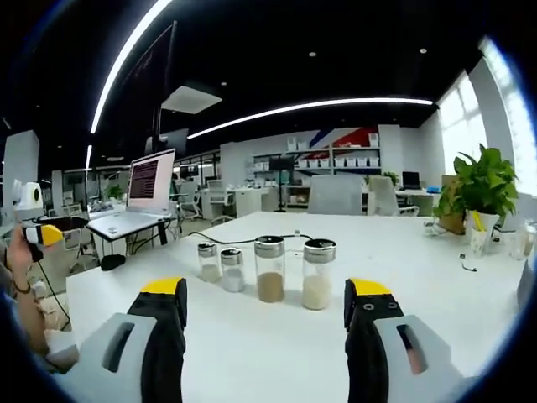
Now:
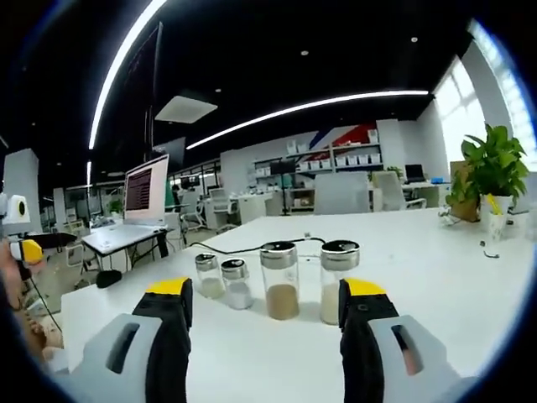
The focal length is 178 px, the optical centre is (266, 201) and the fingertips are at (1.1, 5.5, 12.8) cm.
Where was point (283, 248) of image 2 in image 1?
[274, 241]
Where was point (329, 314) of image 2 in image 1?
[310, 301]
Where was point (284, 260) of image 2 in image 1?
[274, 252]
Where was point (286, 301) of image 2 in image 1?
[274, 287]
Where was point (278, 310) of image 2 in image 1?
[267, 294]
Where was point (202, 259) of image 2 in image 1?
[203, 246]
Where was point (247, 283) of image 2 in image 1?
[242, 270]
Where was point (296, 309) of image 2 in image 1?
[282, 294]
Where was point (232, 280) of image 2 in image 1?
[229, 265]
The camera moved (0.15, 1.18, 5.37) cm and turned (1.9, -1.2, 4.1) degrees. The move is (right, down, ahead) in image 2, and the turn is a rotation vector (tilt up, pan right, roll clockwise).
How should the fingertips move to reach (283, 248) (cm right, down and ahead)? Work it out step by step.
Same point in image 1: (274, 241)
Lens distortion: small
Corrected for the turn = (274, 241) rotated by (-1.9, 1.2, -4.1) degrees = (281, 246)
Disparity in x = 281 - 283 = -2 px, too small to triangulate
Depth by eye ≈ 24.3 cm
Right of the camera ≈ 2.3 cm
Down from the camera ≈ 6.7 cm
From the fingertips = (right, down, depth) - fingertips = (2.3, 6.7, 24.3) - (1.1, 5.5, 12.8) = (1.2, 1.2, 11.5) cm
If I closed now, would that point be between the fingertips? no
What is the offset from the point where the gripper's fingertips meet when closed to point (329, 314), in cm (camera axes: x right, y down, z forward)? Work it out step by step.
Same point in image 1: (310, 301)
Lens distortion: too large to triangulate
Depth by eye ≈ 21.0 cm
Right of the camera ≈ 9.2 cm
Down from the camera ≈ 16.6 cm
From the fingertips = (right, down, depth) - fingertips = (9.2, 16.6, 21.0) - (1.1, 5.5, 12.8) = (8.1, 11.1, 8.2) cm
If I closed now, would that point be between the fingertips? no
